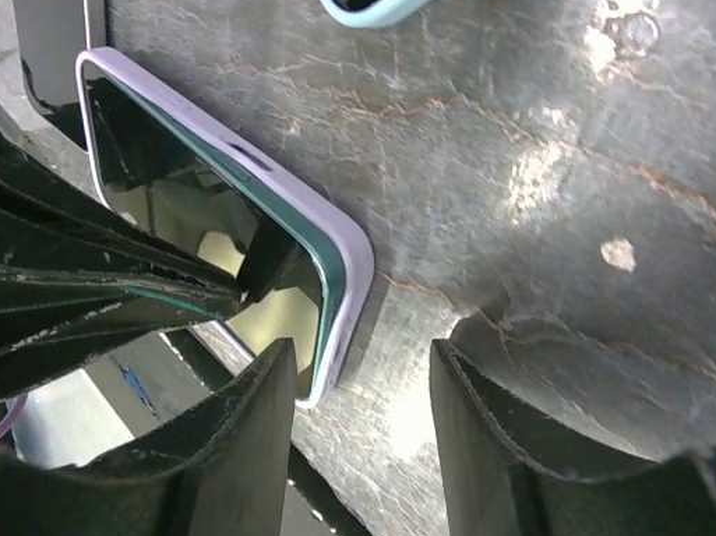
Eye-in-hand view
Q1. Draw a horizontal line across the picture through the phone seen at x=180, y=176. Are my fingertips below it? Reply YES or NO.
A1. YES.

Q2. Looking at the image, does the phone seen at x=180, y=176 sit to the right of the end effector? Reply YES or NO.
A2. NO.

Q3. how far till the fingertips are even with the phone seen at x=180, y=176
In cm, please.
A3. 7.1 centimetres.

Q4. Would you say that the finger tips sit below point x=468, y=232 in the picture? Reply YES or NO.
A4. YES.

